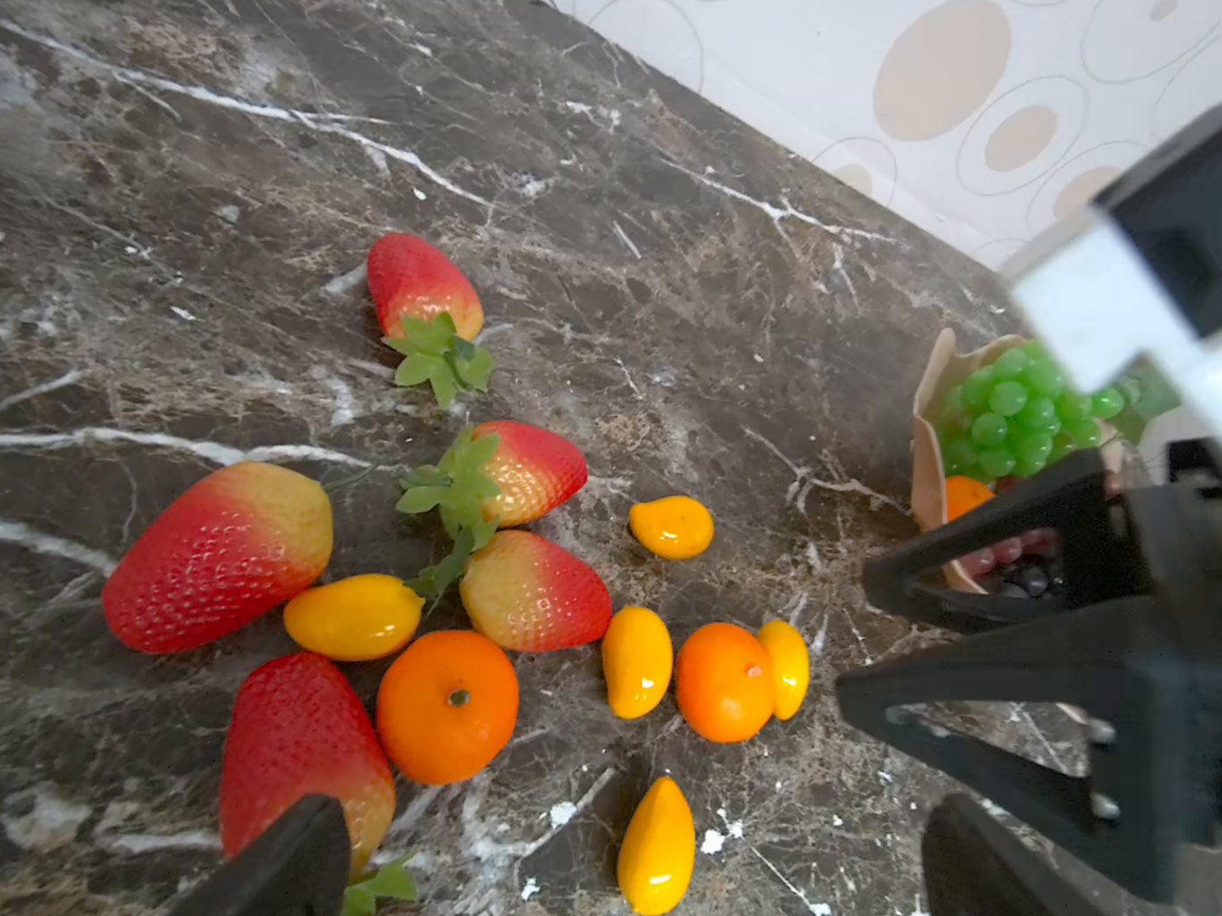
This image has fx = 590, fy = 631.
Pushing the largest strawberry located at 218,557 rightward: does that bring it nearer the image centre?
Options: no | yes
Answer: yes
Ranking the objects by how close they appear to the image's bottom edge, closest first, does the loose kumquat rank above the largest strawberry located at 218,557?
Options: yes | no
Answer: yes
Suppose the largest strawberry located at 218,557 moved straight down the image without any sideways drift. Would it end up in the right half of the frame?
Options: yes | no
Answer: no
